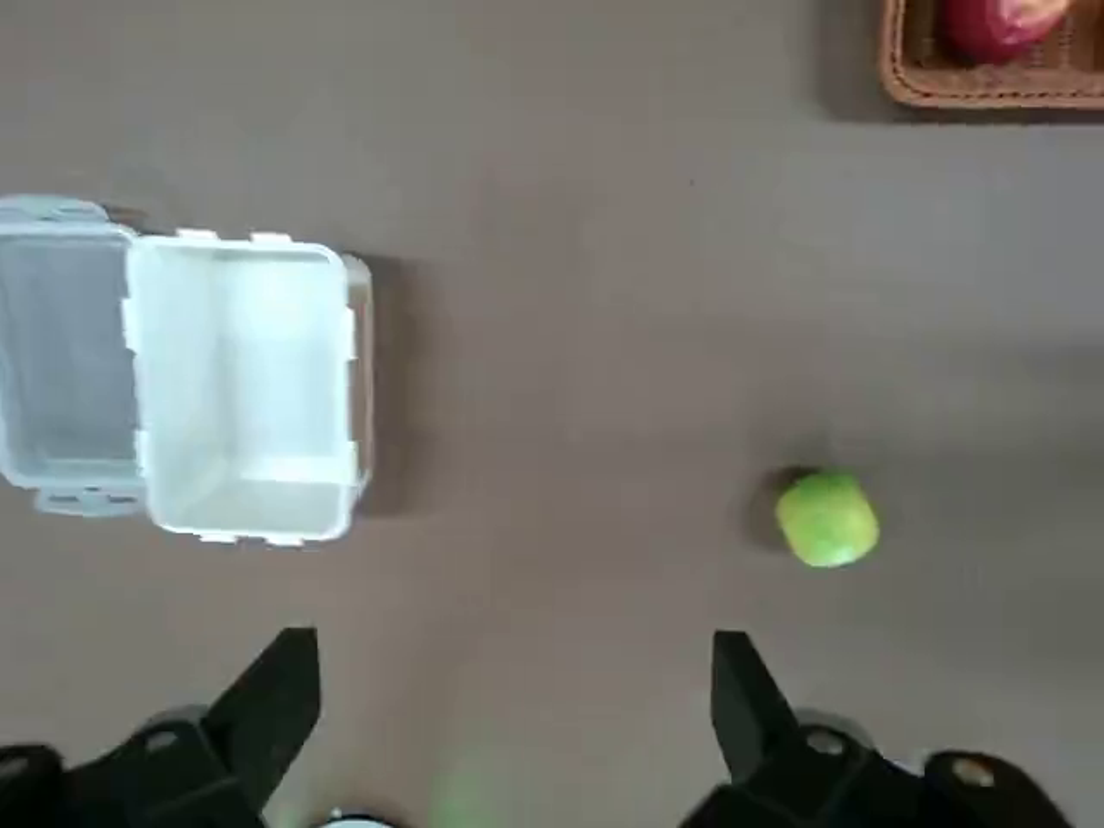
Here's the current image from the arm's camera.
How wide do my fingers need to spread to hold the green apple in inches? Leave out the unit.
2.9
